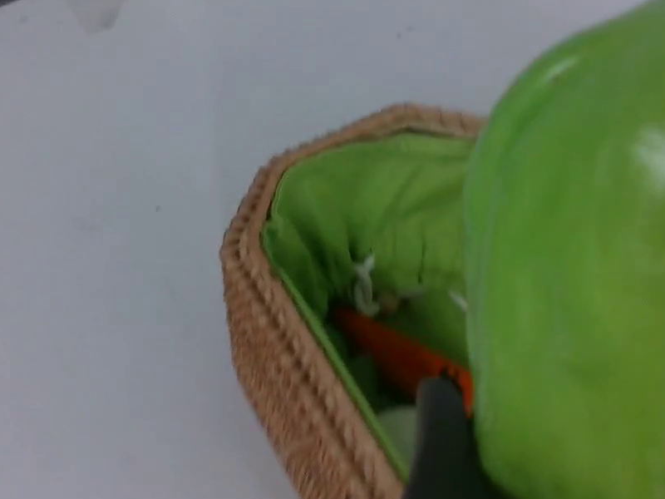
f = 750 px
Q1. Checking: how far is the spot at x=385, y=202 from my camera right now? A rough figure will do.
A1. about 365 mm

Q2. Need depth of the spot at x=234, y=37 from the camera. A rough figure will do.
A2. about 637 mm

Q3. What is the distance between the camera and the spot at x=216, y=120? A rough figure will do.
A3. about 575 mm

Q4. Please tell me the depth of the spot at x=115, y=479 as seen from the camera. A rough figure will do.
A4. about 403 mm

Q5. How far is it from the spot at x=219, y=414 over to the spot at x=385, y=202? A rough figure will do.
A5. about 159 mm

